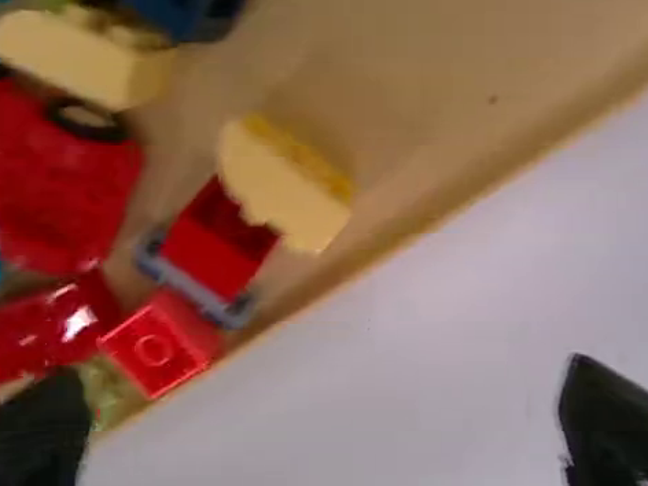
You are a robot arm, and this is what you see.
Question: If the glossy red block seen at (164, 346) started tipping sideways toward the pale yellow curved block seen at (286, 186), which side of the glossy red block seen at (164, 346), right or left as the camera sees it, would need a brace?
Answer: Right

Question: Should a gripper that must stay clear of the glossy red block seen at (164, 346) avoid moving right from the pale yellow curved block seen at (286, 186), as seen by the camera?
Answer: No

